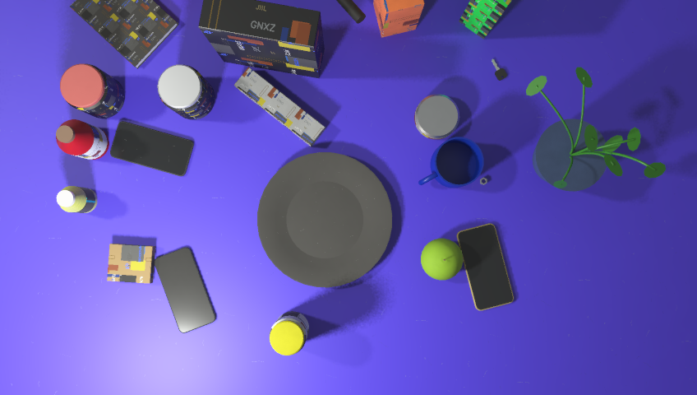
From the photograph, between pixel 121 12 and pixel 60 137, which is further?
pixel 121 12

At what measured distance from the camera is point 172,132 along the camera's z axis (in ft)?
5.512

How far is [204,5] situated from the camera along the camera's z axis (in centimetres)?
139.1

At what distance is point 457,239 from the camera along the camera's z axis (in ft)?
5.480

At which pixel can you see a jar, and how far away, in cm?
[92, 90], 153.6 cm

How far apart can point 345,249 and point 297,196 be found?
139 millimetres

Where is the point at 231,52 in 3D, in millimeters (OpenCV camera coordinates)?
(-213, -263, 1566)

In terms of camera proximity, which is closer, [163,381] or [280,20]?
[280,20]

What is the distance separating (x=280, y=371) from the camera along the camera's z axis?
166.5cm

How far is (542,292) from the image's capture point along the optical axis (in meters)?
1.672

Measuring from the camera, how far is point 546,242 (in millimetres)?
1676

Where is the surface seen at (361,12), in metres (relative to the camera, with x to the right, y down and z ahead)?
(0.023, -0.335, 1.566)

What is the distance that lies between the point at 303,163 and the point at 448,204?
0.958ft

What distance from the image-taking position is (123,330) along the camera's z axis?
166.7 cm

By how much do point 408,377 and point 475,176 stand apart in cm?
40.8

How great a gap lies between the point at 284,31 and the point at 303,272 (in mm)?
490

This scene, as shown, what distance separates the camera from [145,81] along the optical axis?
168.3 cm
